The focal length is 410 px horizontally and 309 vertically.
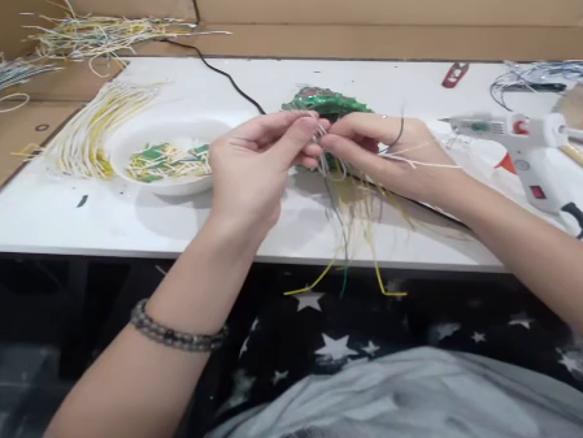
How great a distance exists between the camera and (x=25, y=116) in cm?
46.4

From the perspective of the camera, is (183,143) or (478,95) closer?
(183,143)

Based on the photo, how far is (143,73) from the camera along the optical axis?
0.540m

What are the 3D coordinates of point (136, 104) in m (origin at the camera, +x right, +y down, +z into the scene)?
(-0.196, -0.186, 0.486)

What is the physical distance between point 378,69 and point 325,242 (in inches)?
14.60

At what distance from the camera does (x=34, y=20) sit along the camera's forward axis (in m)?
0.571

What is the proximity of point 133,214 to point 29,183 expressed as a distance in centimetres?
11.9

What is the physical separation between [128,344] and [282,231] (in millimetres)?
142

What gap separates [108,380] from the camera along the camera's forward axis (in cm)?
31.8

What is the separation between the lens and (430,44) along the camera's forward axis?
60.0cm

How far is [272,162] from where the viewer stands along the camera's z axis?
11.49 inches

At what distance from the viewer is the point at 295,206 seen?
383mm

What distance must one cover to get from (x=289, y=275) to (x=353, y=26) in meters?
0.570

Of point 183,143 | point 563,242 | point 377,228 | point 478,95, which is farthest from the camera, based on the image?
point 478,95

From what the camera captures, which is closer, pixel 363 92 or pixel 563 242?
pixel 563 242

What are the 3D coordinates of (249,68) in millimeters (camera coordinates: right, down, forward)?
(-64, -289, 551)

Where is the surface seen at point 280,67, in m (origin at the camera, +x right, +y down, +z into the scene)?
(-0.016, -0.290, 0.551)

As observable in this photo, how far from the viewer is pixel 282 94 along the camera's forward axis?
49.4 centimetres

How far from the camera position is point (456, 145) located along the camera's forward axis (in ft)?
1.405

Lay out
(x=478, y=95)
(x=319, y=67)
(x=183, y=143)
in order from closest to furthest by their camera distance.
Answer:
(x=183, y=143) < (x=478, y=95) < (x=319, y=67)

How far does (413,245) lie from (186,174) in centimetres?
20.8

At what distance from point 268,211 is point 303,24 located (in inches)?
22.76

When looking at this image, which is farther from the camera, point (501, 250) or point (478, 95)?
point (478, 95)
